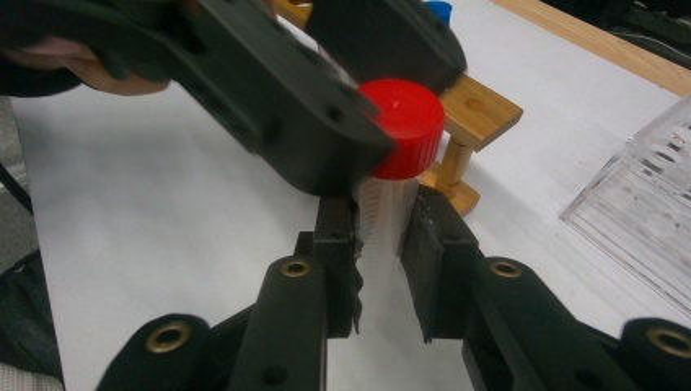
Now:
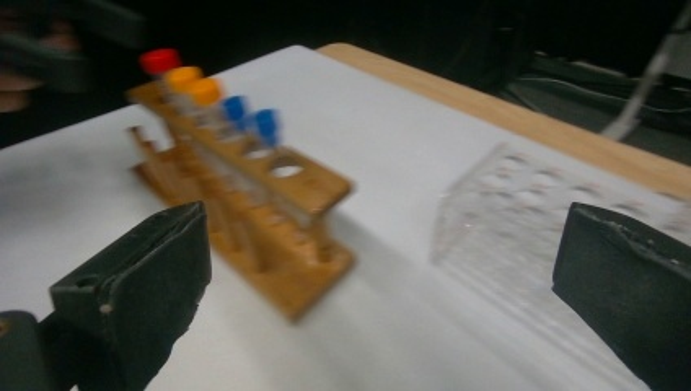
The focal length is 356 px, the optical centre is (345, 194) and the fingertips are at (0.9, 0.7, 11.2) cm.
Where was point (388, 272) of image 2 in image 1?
[510, 221]
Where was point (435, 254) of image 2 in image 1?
[572, 212]
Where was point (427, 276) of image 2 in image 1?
[555, 231]
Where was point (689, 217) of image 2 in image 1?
out of view
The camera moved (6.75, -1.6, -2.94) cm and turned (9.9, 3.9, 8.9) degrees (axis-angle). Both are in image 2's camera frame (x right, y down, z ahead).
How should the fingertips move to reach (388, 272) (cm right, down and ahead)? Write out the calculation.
Same point in image 1: (510, 221)
Lens distortion: small
Corrected for the turn = (510, 221) rotated by (-9.9, -3.9, -8.9) degrees = (492, 258)
Shift in x = 492 - 388 = 104 px
Pixels from centre = 492 - 345 = 147 px
Depth = (focal length * move right - pixels from centre * move ahead) / shift = (356 * 6.75 - 147 * (-2.94)) / 104 = (2403 - (-432.18)) / 104 = 2835.18 / 104 = 27.3 cm
Right of the camera = (x - centre x) * depth / focal length = (388 - 345) * 27.3 / 356 = 3.3 cm
Down from the camera = (y - centre y) * depth / focal length = (272 - 194) * 27.3 / 356 = 6.0 cm
Offset = (right, down, depth) - fingertips = (3.3, 6.0, 27.3) - (0.9, 0.7, 11.2) = (2.4, 5.3, 16.1) cm
Between the fingers? no
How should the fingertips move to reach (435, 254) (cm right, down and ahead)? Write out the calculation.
Same point in image 1: (572, 212)
Lens distortion: small
Corrected for the turn = (572, 212) rotated by (-9.9, -3.9, -8.9) degrees = (547, 240)
Shift in x = 547 - 435 = 112 px
Pixels from centre = 547 - 345 = 202 px
Depth = (focal length * move right - pixels from centre * move ahead) / shift = (356 * 6.75 - 202 * (-2.94)) / 112 = (2403 - (-593.88)) / 112 = 2996.88 / 112 = 26.8 cm
Right of the camera = (x - centre x) * depth / focal length = (435 - 345) * 26.8 / 356 = 6.8 cm
Down from the camera = (y - centre y) * depth / focal length = (254 - 194) * 26.8 / 356 = 4.5 cm
Offset = (right, down, depth) - fingertips = (6.8, 4.5, 26.8) - (0.9, 0.7, 11.2) = (5.9, 3.8, 15.6) cm
Between the fingers? no
